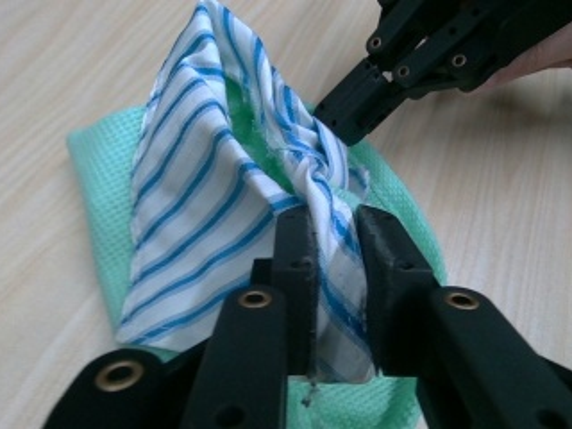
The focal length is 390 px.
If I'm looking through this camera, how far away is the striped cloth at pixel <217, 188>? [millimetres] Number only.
122

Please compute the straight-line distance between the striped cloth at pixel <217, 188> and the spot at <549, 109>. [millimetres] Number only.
250

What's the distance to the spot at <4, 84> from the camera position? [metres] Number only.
0.213

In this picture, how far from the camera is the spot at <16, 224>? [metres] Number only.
0.172

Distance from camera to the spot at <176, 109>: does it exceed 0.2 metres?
no

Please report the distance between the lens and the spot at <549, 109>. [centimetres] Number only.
25.6

